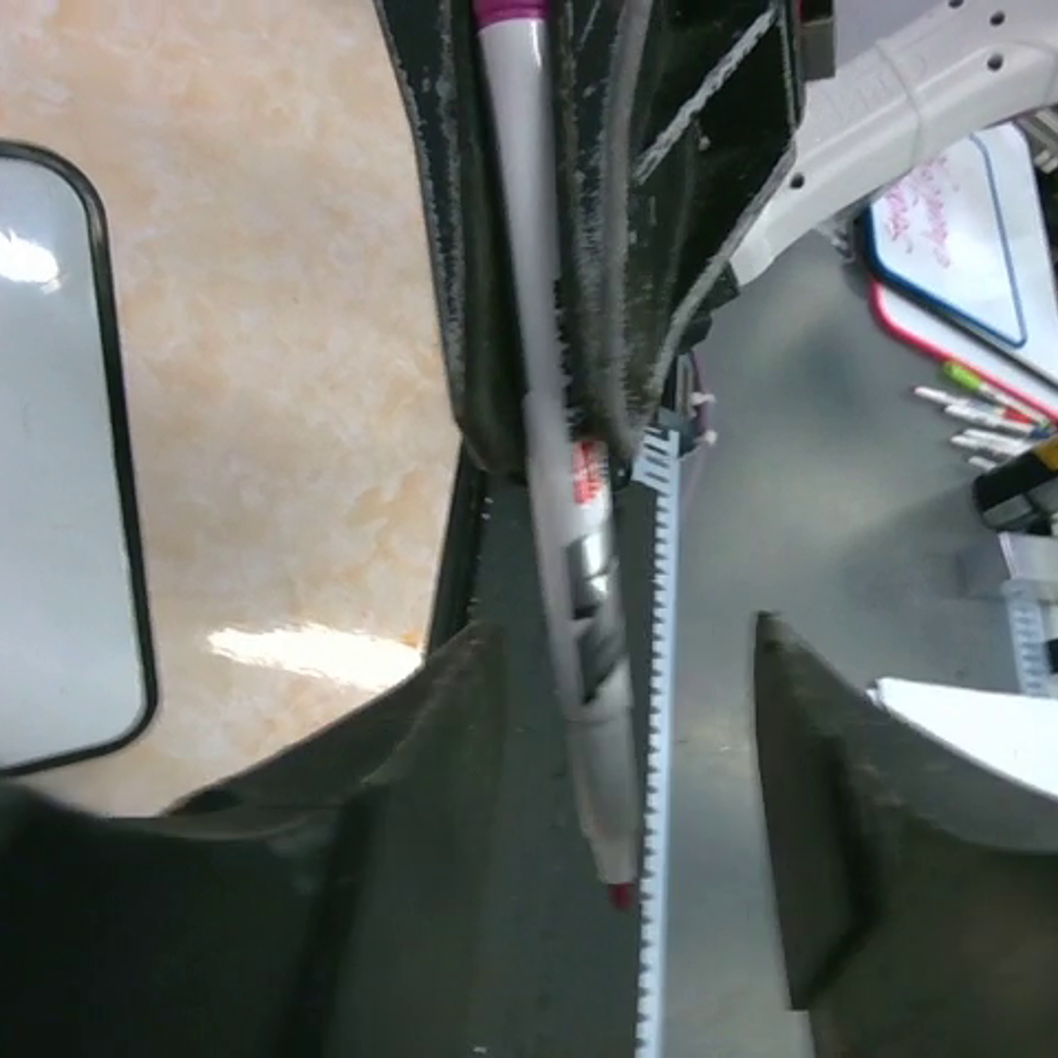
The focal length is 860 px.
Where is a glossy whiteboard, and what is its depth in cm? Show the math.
Position in the image: (27, 644)
Endpoints: (29, 148), (29, 768)
Apparent size = 768 - 148 = 620 px
Real size ~ 20.8 cm
Depth = focal length * real size / apparent size = 860 * 20.8 / 620 = 28.9 cm
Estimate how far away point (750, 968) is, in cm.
46.0
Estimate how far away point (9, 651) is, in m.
0.291
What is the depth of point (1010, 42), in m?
0.386
